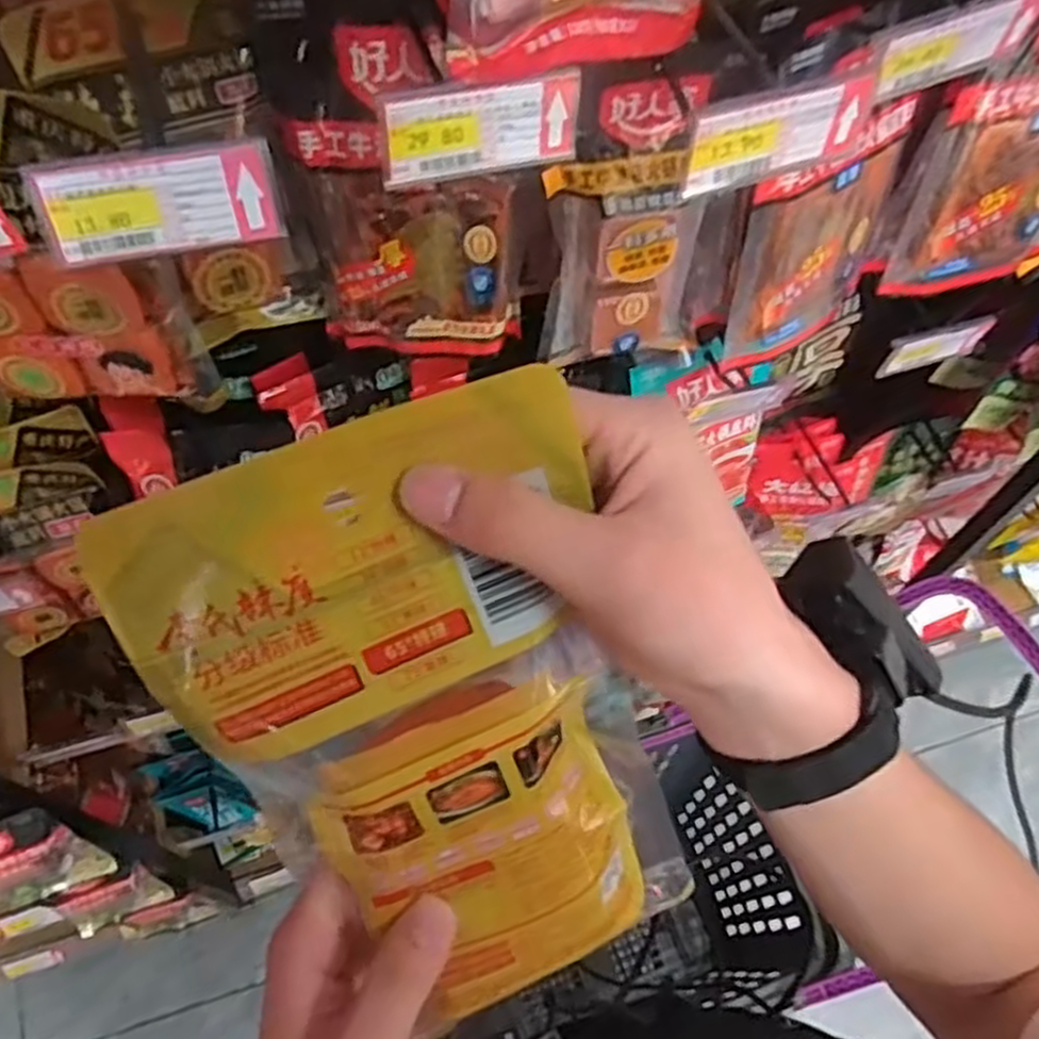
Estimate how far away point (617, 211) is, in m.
0.554
